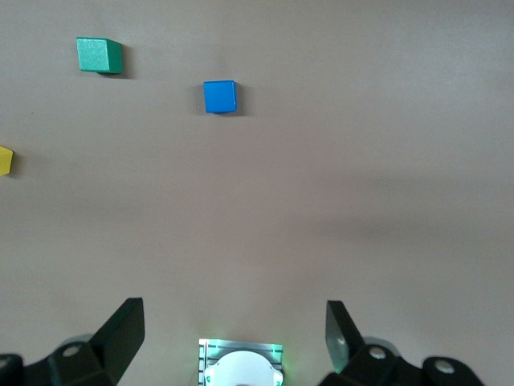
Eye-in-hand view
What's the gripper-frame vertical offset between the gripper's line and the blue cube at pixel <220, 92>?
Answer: 18.3 cm up
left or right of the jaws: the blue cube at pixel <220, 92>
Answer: Left
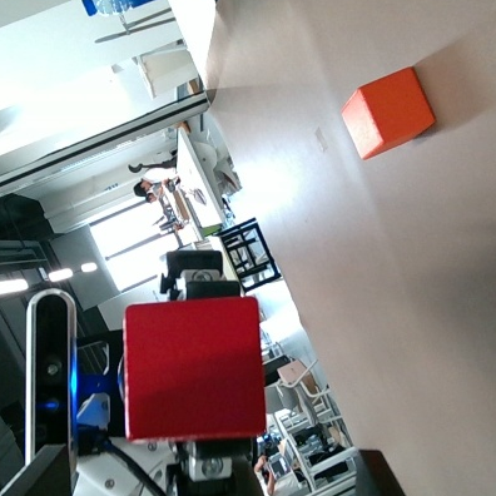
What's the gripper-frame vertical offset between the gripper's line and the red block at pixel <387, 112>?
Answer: 16.8 cm up
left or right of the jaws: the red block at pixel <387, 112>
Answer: Right
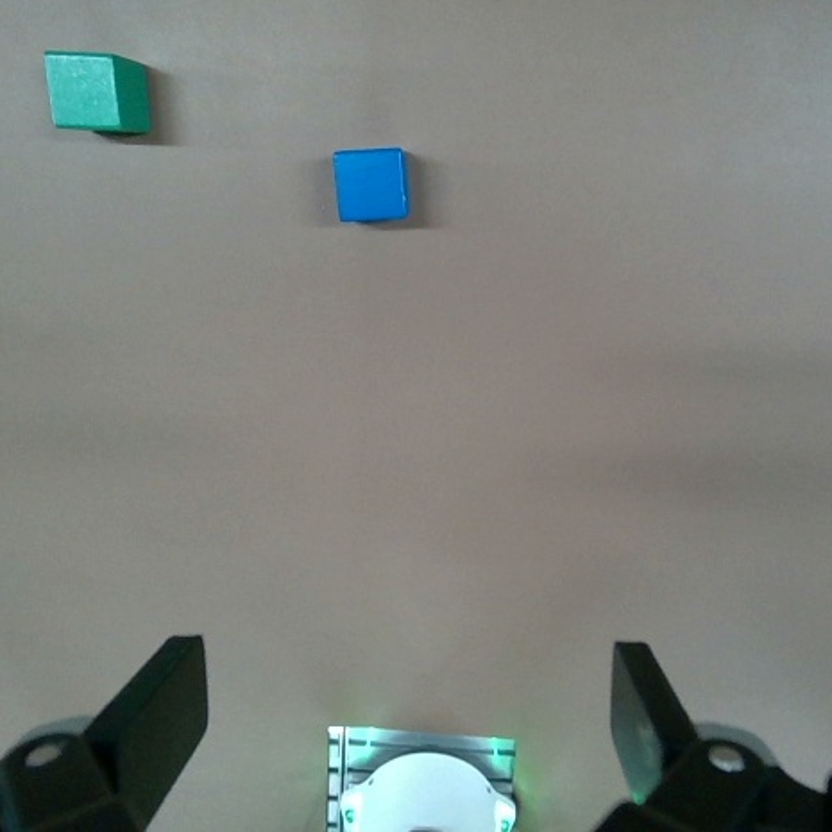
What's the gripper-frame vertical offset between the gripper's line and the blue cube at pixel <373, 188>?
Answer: 17.5 cm up
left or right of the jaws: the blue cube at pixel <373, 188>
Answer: Left
